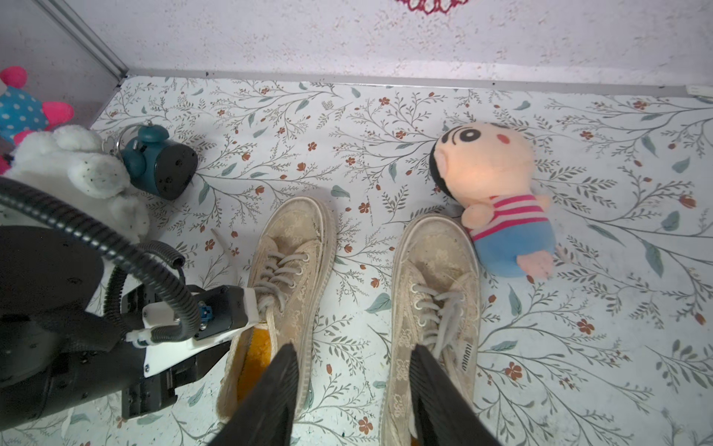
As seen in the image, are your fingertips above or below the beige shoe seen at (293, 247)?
below
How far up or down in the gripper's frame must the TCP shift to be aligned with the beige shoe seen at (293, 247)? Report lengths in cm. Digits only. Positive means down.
7.3
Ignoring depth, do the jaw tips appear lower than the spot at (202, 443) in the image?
no
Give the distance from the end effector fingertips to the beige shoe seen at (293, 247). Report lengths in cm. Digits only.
21.5
